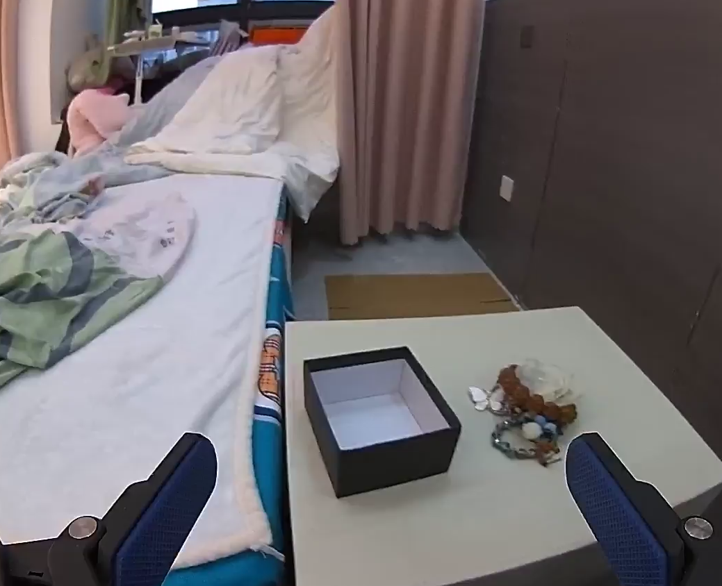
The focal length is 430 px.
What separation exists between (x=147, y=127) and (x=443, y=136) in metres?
1.290

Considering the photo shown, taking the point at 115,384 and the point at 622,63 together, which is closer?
the point at 115,384

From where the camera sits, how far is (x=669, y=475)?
1.029ft

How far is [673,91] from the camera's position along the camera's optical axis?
2.279 feet

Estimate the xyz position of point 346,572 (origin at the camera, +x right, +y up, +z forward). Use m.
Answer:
(-0.013, -0.198, 0.257)

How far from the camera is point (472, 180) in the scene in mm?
1900

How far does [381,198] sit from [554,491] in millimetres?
1636

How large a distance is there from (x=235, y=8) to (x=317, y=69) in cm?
113.7

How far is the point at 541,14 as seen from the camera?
1.171 m

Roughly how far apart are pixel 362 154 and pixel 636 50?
3.685ft

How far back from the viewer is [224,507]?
297mm

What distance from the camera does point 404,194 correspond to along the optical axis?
1.896 m

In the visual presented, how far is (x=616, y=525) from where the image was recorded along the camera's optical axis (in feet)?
0.230

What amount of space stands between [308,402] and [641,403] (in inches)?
14.81

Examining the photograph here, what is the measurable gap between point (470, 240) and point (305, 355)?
1.624 m

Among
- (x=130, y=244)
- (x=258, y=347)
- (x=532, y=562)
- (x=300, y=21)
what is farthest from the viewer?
(x=300, y=21)

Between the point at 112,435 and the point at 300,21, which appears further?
the point at 300,21

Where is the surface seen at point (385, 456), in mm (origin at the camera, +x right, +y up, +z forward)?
(17, -124, 308)

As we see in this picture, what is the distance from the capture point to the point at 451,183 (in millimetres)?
1889

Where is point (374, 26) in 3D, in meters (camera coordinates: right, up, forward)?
(0.036, 1.064, 1.464)

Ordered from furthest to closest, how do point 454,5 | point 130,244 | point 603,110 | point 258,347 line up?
point 454,5 → point 603,110 → point 130,244 → point 258,347

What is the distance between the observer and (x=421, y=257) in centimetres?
184.8

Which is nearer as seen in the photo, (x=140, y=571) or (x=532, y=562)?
(x=140, y=571)
